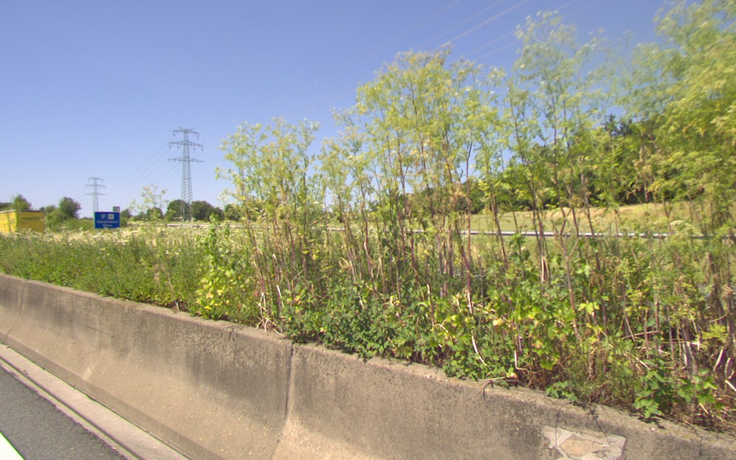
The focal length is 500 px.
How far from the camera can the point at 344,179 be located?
3.38 meters

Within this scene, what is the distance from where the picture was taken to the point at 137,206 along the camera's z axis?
15.6 feet

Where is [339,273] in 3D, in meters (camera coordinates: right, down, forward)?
(-0.23, 0.33, 4.00)

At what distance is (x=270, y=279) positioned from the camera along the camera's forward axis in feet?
14.6

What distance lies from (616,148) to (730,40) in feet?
2.09

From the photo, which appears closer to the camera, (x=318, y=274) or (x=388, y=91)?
(x=388, y=91)

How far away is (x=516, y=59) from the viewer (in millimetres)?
2211

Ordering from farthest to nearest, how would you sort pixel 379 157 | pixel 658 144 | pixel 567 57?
pixel 379 157 > pixel 658 144 > pixel 567 57

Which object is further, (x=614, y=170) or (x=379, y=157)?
(x=379, y=157)

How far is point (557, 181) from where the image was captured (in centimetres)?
227

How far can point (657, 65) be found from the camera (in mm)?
2346

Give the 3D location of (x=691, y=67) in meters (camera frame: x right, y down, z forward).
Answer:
(1.57, -0.76, 2.37)

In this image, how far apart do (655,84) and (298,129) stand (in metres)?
2.18

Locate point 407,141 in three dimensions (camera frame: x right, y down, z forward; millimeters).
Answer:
(213, -463, 2641)

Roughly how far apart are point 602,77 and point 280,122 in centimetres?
206

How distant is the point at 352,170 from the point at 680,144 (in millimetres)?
1799

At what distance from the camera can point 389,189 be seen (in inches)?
116

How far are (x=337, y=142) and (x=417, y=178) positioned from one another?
731 mm

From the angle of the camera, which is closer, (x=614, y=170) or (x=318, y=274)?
(x=614, y=170)

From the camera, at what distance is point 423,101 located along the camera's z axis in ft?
9.64

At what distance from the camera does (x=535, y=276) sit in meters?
3.36

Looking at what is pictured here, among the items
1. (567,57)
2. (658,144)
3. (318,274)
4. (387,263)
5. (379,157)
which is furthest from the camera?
(318,274)

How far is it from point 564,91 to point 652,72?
22.8 inches
